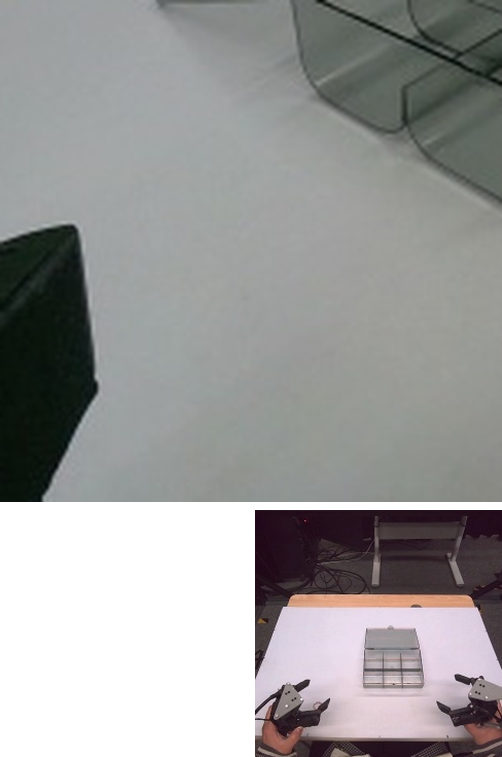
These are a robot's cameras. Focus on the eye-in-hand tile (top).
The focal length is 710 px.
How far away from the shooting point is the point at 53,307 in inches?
3.71

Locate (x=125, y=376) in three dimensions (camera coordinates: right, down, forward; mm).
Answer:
(-37, 38, 211)

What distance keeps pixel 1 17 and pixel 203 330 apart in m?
0.282

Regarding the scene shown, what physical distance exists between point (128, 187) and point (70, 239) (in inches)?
7.07

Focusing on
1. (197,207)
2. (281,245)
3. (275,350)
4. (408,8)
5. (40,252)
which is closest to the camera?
(40,252)

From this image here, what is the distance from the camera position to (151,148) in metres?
0.295

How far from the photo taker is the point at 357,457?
0.581 ft

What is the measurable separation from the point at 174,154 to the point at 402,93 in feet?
0.308

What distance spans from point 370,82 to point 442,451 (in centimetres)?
14.3

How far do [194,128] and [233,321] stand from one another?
110mm

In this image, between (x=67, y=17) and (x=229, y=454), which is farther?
(x=67, y=17)

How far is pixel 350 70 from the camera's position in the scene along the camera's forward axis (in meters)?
0.269

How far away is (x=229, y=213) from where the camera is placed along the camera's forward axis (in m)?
0.257

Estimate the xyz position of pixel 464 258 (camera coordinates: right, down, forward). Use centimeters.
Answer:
(6.8, 0.3, 22.0)

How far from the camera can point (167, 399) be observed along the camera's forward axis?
0.663ft

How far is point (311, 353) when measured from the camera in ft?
0.670

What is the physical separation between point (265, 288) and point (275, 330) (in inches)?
0.72

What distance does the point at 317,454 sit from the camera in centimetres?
18.0

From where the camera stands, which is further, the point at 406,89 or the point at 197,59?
the point at 197,59

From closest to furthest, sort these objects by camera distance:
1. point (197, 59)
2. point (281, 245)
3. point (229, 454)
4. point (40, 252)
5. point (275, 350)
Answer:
point (40, 252)
point (229, 454)
point (275, 350)
point (281, 245)
point (197, 59)

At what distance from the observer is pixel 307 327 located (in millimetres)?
212

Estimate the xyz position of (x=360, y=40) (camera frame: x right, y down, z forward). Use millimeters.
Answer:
(39, -74, 253)

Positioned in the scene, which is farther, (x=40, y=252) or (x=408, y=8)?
(x=408, y=8)
